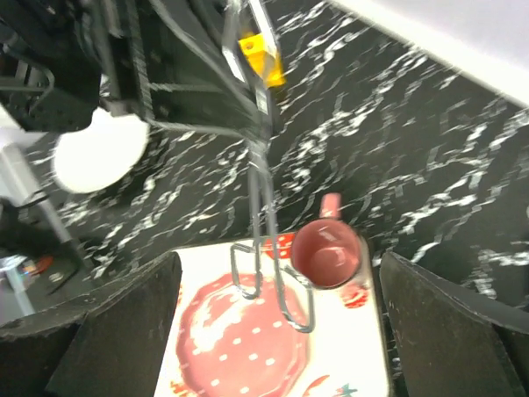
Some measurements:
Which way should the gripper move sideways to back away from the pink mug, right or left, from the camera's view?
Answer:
left
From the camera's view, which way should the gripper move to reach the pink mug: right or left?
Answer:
right
